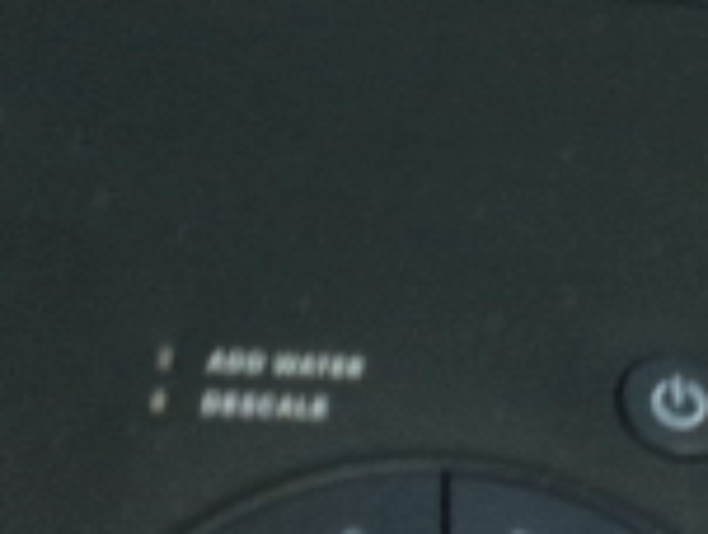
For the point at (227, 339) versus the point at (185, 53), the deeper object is the point at (185, 53).
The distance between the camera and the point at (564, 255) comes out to 6.0 inches.
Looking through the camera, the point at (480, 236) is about 6.0 inches away.
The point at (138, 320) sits 5.6 inches from the camera.
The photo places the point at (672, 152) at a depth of 6.4 inches.
